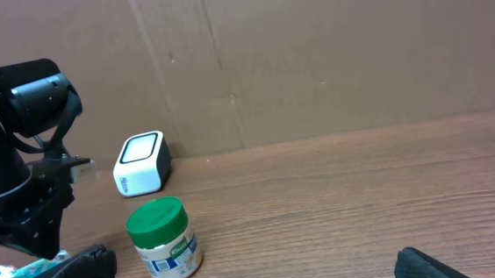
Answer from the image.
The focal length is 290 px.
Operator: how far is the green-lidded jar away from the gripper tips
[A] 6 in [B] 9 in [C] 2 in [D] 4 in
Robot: [B]
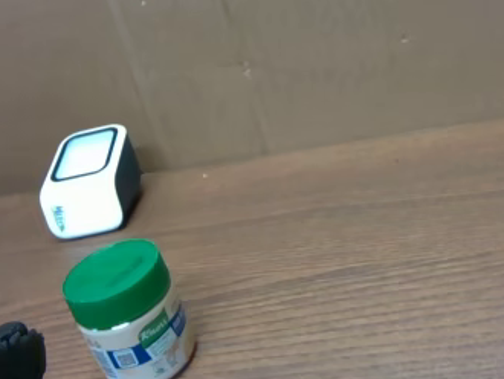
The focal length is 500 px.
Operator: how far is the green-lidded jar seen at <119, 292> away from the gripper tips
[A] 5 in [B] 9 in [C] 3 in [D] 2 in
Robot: [B]
